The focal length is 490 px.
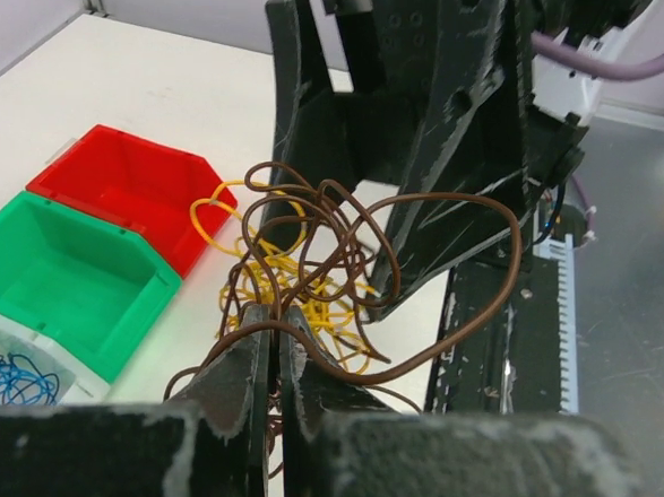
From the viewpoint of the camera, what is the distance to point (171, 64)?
0.752 meters

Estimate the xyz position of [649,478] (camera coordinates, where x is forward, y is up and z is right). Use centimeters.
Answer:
(43.6, -19.4, 26.6)

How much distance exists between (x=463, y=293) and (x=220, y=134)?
1.235 feet

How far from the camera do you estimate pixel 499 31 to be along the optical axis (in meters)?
0.158

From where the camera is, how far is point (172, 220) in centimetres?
55.4

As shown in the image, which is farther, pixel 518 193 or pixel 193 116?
pixel 193 116

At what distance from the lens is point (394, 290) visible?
176 millimetres

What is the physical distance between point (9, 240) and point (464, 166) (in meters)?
0.448

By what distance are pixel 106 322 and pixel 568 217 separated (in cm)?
54.6

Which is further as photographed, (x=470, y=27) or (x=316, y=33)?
(x=316, y=33)

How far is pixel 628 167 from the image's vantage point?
707 mm

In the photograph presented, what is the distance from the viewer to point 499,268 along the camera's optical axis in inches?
22.22

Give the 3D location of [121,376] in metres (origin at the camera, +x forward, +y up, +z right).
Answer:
(0.431, -0.119, -0.194)

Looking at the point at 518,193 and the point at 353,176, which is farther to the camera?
the point at 353,176

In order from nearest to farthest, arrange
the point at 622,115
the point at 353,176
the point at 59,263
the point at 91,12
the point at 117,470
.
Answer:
1. the point at 117,470
2. the point at 353,176
3. the point at 59,263
4. the point at 622,115
5. the point at 91,12

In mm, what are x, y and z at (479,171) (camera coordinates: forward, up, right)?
(196, 30, 56)

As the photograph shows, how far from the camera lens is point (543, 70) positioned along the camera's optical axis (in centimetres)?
48.4

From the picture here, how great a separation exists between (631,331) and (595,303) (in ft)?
0.137

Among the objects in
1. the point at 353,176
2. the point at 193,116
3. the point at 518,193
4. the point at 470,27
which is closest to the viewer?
the point at 470,27

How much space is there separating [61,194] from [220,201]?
0.528 ft

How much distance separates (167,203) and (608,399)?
49.9 cm

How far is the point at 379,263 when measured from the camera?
176mm

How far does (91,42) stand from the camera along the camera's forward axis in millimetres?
774
